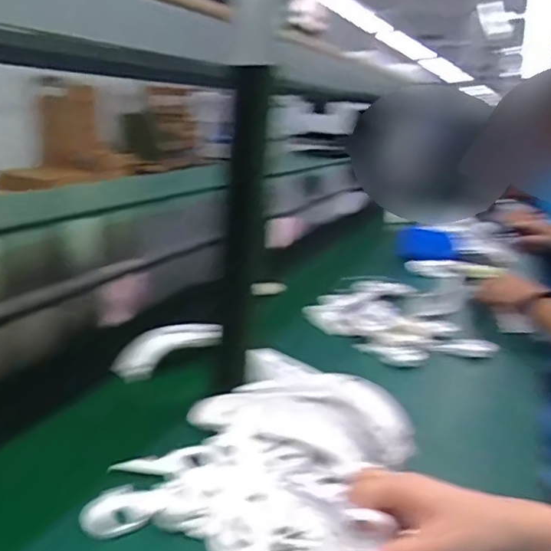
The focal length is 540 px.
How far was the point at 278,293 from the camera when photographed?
3.702ft

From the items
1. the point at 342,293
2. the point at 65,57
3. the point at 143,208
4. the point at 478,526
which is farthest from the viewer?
the point at 143,208

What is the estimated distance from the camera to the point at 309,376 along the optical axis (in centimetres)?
65.4

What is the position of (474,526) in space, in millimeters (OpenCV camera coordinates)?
(138, 173, 382)

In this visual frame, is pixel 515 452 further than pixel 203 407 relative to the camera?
Yes

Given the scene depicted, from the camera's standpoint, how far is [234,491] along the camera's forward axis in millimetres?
515

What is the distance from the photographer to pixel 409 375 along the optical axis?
0.856m

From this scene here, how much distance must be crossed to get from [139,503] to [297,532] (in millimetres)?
146

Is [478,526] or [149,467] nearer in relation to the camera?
[478,526]

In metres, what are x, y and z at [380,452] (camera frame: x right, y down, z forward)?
(0.108, 0.182, 0.564)

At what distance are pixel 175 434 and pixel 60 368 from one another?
3.582 ft

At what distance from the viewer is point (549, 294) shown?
98.7cm

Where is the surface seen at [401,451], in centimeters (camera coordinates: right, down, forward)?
(13.2, 18.4, 57.4)

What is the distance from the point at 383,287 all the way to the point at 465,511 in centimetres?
80.6

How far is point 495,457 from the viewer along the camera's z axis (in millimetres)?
852

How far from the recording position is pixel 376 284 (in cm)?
118.9

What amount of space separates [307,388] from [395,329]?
36.6cm

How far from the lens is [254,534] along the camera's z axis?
0.469m

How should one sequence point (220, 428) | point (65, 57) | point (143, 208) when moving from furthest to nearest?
1. point (143, 208)
2. point (65, 57)
3. point (220, 428)

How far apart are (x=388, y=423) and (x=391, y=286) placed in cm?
64.2

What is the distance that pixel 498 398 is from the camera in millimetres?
861

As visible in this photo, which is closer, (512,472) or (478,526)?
(478,526)

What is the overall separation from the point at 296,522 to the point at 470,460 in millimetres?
471
